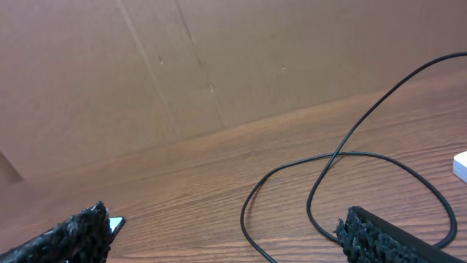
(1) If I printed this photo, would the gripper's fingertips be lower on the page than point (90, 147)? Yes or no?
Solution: Yes
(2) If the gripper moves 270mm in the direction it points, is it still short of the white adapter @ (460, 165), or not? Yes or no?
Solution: No
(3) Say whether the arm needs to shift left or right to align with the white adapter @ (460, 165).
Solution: Right
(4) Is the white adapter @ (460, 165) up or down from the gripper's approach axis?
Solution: Down
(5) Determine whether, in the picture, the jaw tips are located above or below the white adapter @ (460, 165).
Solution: Below
